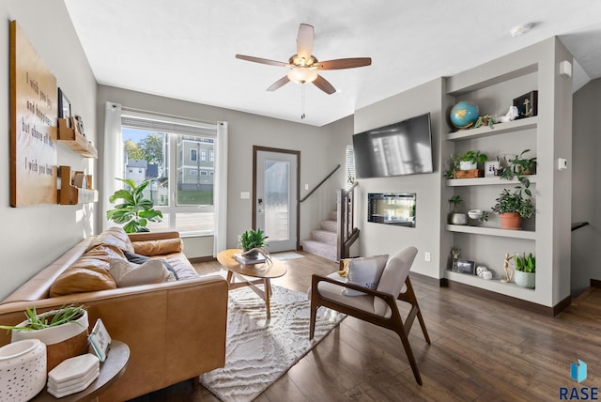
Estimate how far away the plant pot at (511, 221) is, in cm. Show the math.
Opposite edges: (499, 219), (521, 219)
Actual size ≈ 24.8 cm
Apparent size = 521 − 499 = 22 px
Focal length ≈ 270 px
Depth = focal length × actual size ÷ apparent size = 270 × 24.8 ÷ 22 = 304.4 cm
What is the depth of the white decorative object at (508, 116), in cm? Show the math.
Opposite edges: (499, 122), (517, 106)
Actual size ≈ 26.5 cm
Apparent size = √((517 − 499)² + (122 − 106)²) = 24 px
Depth = focal length × actual size ÷ apparent size = 270 × 26.5 ÷ 24 = 298.1 cm
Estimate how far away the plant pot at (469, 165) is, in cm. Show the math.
Opposite edges: (459, 165), (477, 165)
Actual size ≈ 22.5 cm
Apparent size = 477 − 459 = 18 px
Depth = focal length × actual size ÷ apparent size = 270 × 22.5 ÷ 18 = 337.5 cm
